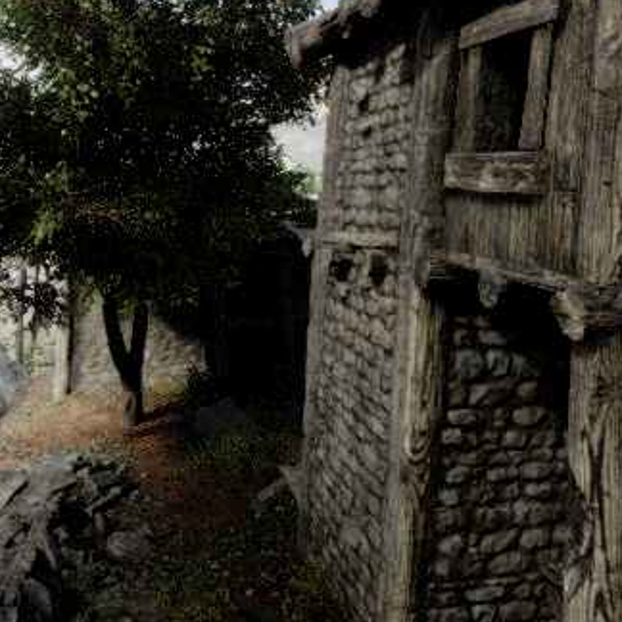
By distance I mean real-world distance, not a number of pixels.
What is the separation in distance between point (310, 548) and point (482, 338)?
4511mm

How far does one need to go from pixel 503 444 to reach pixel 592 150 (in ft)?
11.7

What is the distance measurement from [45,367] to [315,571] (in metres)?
19.3

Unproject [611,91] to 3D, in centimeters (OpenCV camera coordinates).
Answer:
(195, -148, 424)

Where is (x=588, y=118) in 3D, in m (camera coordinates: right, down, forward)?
(1.87, -1.36, 4.42)

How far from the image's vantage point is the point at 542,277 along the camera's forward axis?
4804 millimetres

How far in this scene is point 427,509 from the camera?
6745 millimetres

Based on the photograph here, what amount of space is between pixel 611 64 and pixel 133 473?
12.4 m

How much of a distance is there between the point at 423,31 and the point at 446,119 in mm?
925

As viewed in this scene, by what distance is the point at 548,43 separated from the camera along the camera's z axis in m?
4.78

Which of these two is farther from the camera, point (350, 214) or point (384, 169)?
point (350, 214)

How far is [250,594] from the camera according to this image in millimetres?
8930

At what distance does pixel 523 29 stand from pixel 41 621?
887 cm

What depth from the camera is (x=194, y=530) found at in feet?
34.4

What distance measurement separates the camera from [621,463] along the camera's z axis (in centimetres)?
451

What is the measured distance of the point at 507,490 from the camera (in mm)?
7089

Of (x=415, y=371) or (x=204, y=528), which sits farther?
(x=204, y=528)

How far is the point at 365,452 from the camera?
25.1 feet

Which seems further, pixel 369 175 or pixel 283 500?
pixel 283 500

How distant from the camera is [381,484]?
7.30 m

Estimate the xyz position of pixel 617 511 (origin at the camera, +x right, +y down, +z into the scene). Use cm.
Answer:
(190, 123, 453)

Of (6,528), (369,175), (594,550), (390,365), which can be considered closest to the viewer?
(594,550)

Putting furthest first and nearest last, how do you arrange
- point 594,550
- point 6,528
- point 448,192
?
point 6,528
point 448,192
point 594,550
